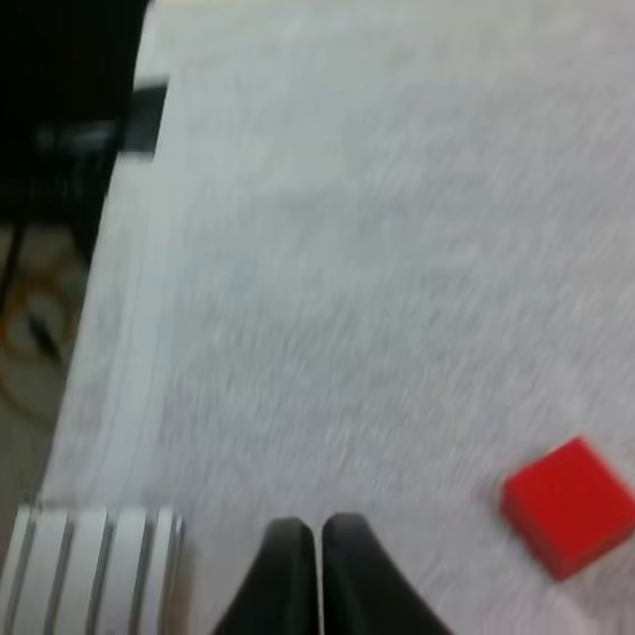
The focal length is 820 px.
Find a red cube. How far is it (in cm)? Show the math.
Position in the image: (573, 506)
Edges: (525, 540), (615, 473)
Apparent span = √((615 − 525)² + (540 − 473)²) = 112 px
True span ≈ 4.8 cm
Distance from the camera = focal length × true span / apparent span = 820 × 4.8 / 112 = 35.1 cm
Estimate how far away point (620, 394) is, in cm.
38.6
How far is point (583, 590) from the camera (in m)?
0.345
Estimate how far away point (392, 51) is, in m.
0.538
